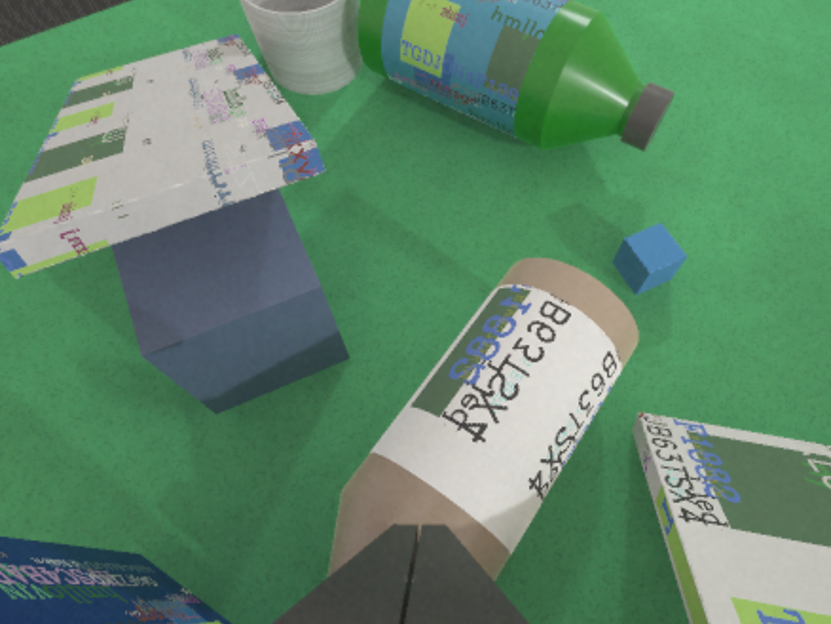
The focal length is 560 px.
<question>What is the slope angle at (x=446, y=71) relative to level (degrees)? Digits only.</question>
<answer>78</answer>
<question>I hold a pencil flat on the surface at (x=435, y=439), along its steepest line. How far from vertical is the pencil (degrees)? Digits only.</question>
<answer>71</answer>
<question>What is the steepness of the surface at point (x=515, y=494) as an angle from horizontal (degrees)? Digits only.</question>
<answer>43</answer>
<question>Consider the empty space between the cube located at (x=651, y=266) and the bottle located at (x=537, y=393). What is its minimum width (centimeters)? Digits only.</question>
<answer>4.4</answer>
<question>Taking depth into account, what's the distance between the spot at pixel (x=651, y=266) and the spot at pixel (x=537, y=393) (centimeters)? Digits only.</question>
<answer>10.6</answer>
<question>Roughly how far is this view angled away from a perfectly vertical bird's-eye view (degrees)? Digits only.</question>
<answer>27</answer>
